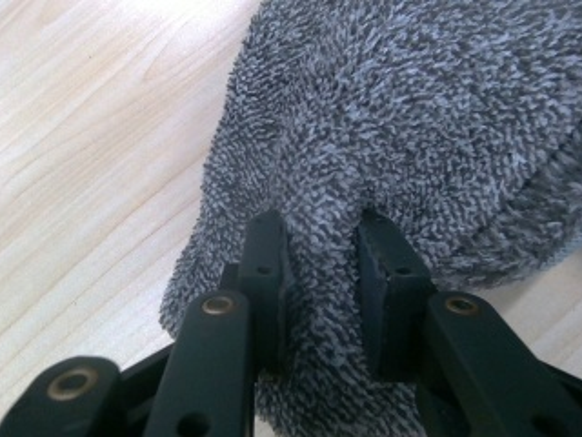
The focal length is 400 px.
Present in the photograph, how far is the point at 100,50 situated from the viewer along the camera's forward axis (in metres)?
0.190

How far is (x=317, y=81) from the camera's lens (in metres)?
0.103

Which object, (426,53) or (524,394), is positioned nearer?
(524,394)

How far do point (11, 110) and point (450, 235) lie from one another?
0.205m

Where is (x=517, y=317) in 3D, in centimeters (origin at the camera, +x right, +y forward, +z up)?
(8.2, 14.5, -3.6)

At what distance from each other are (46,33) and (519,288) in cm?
24.5

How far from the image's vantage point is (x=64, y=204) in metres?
0.172

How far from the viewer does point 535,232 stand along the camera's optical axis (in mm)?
94

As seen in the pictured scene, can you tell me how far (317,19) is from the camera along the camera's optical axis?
112 mm

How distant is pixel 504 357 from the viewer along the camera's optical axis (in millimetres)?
58

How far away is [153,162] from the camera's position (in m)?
0.173

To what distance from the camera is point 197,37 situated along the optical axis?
0.186m

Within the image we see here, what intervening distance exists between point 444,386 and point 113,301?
0.136 meters

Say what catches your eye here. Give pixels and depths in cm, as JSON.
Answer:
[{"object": "cloth", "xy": [442, 137], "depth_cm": 9.6}]

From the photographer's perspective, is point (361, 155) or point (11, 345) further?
point (11, 345)

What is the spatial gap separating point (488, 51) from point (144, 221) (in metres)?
0.137

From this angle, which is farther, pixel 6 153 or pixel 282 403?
pixel 6 153

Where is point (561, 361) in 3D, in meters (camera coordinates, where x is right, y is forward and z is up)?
(0.095, 0.140, -0.050)
